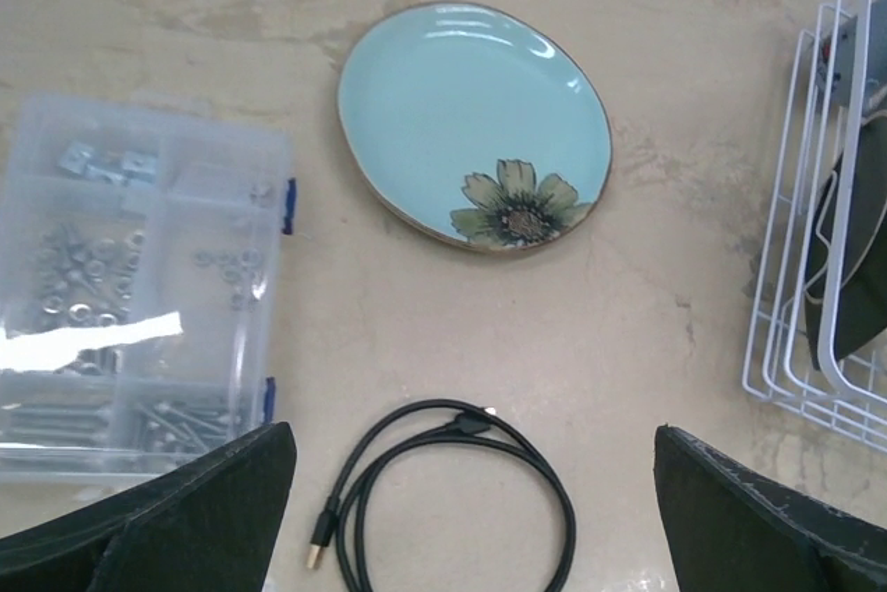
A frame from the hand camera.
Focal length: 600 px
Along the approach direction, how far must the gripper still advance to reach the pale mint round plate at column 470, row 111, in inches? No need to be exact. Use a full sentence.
Along the gripper's pointing direction, the pale mint round plate at column 470, row 111 lies ahead of the fingertips by 13 in.
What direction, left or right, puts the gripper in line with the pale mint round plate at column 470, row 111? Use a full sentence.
In this image, the pale mint round plate at column 470, row 111 sits on the gripper's left.
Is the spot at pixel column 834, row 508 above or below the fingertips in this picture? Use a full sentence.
The spot at pixel column 834, row 508 appears below the fingertips in the picture.
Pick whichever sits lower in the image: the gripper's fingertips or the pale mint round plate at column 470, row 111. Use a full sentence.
In the image, the gripper's fingertips appear lower than the pale mint round plate at column 470, row 111.
